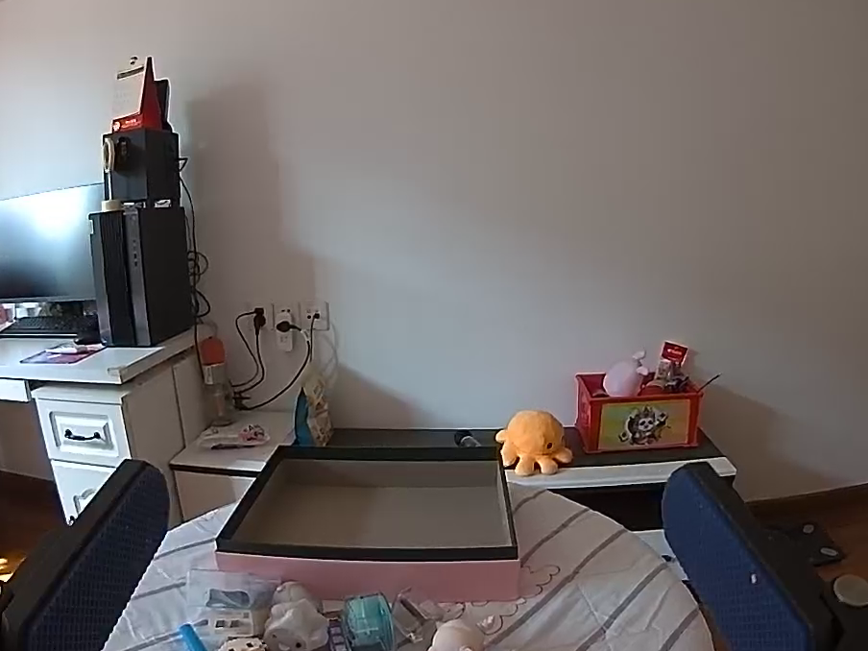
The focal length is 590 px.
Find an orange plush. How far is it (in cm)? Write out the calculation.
Location: (531, 441)
Endpoints: (524, 410), (541, 473)
Size in the image = √((541 - 524)² + (473 - 410)²) = 65 px
Physical size ≈ 16.6 cm
Depth = focal length × physical size / size in the image = 590 × 16.6 / 65 = 150.7 cm
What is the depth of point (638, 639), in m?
0.402
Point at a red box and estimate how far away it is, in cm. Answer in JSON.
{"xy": [649, 420], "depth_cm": 146.6}
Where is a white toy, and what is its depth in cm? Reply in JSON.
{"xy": [297, 623], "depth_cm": 40.8}
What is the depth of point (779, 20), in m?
1.487
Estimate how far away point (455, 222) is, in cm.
166.7
